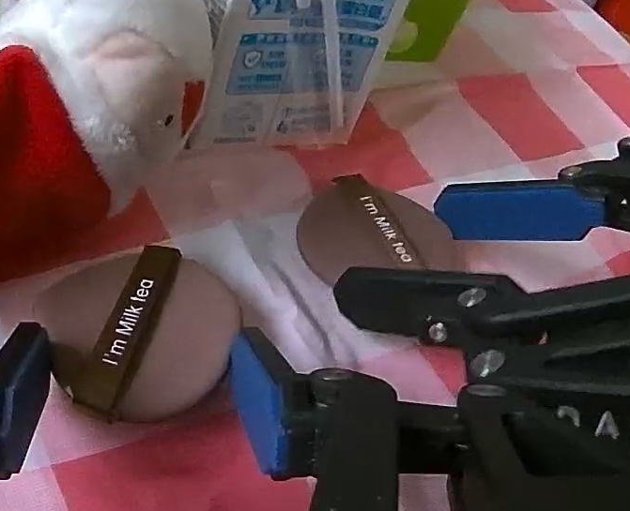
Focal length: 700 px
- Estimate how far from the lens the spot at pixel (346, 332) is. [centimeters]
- 20.2 centimeters
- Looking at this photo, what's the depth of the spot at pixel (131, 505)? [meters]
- 0.149 meters
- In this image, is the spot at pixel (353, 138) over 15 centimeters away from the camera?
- yes
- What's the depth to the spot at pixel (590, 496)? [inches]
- 2.9 inches
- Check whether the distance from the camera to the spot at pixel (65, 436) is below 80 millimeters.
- no
